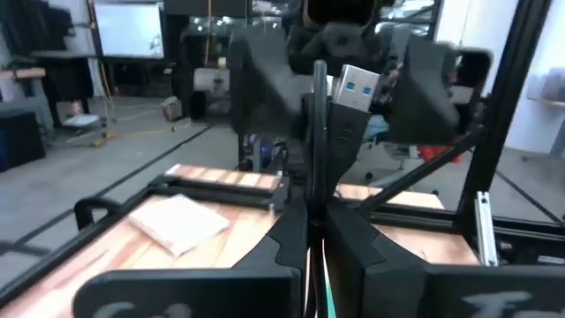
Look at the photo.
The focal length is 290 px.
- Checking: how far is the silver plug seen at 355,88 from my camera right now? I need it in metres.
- It's 0.107 m away.
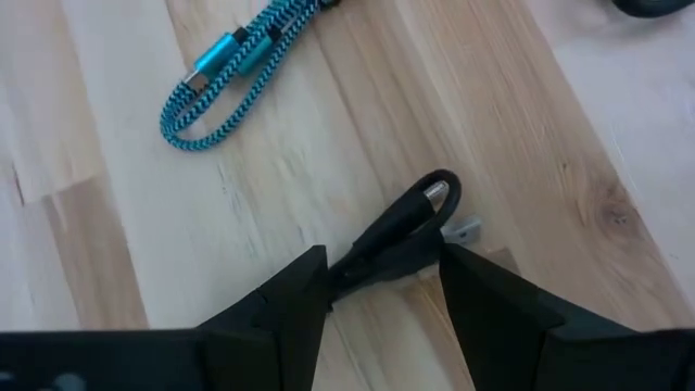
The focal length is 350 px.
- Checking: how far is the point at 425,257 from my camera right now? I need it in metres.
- It's 0.116 m away.
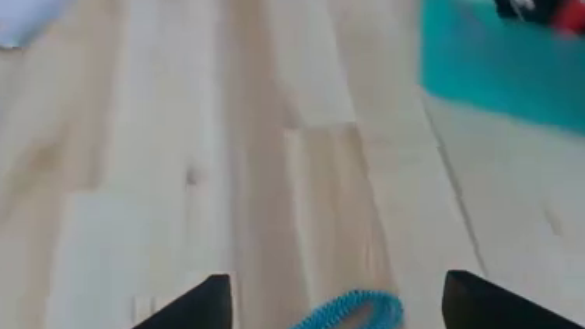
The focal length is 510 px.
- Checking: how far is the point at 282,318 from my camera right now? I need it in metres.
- It's 0.238 m away.
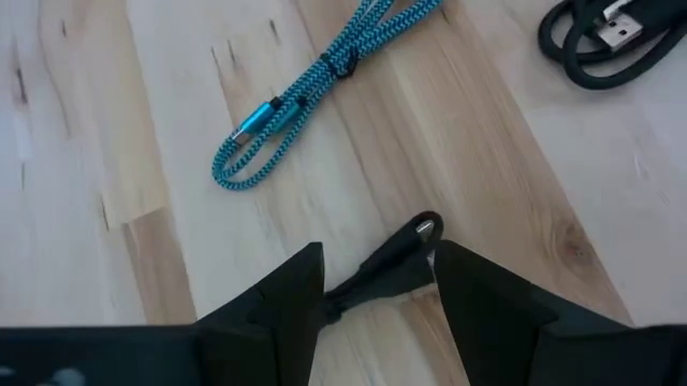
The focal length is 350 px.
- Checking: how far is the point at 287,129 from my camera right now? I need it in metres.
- It's 0.174 m away.
